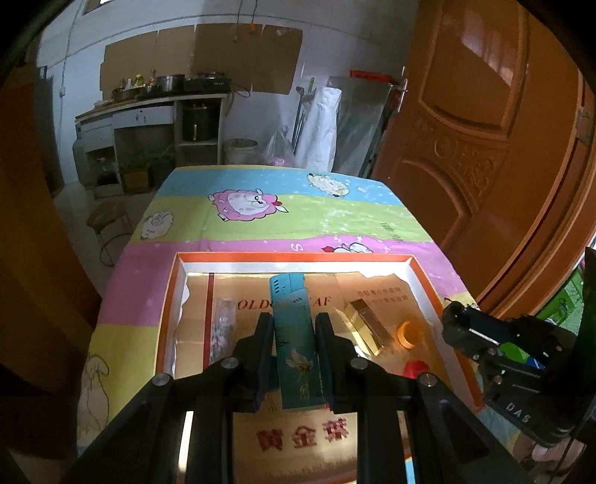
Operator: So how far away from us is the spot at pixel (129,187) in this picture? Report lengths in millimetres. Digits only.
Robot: 1361
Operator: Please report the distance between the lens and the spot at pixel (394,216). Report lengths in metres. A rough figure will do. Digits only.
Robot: 0.44
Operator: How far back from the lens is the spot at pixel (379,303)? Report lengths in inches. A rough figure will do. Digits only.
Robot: 10
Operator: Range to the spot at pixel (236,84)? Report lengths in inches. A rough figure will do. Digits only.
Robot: 55
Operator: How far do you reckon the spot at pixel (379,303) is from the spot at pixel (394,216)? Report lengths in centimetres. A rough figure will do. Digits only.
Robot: 26
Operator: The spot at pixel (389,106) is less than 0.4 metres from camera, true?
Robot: No.
